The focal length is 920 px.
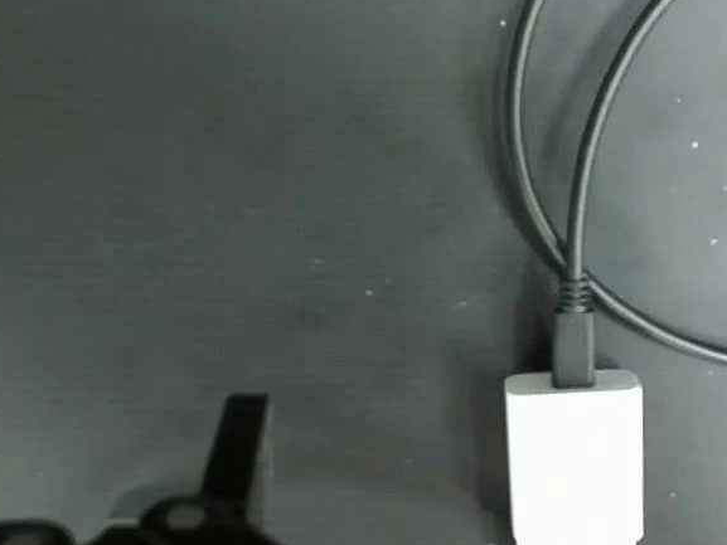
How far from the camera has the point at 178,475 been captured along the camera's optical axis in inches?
12.17

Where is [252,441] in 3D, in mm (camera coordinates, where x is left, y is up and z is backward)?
(16, -25, -135)

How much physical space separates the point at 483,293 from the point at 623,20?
0.288 feet

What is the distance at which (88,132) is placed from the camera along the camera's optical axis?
11.37 inches

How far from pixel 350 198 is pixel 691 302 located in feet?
0.350

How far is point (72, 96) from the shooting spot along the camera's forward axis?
0.941ft

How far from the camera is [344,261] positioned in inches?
11.35

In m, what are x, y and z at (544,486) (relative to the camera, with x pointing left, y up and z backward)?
(-0.054, -0.064, -0.273)

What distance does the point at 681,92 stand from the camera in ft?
0.878

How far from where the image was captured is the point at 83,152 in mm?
290

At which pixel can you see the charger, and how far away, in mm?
[575, 481], 272 mm

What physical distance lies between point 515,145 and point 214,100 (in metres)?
0.091

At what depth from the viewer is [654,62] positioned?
0.878 feet

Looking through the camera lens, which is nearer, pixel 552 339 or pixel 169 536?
pixel 169 536

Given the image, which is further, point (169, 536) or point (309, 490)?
point (309, 490)

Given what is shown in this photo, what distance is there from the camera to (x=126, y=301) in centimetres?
29.9

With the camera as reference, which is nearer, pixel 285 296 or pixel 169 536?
pixel 169 536

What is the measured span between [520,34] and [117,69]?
12.0 cm
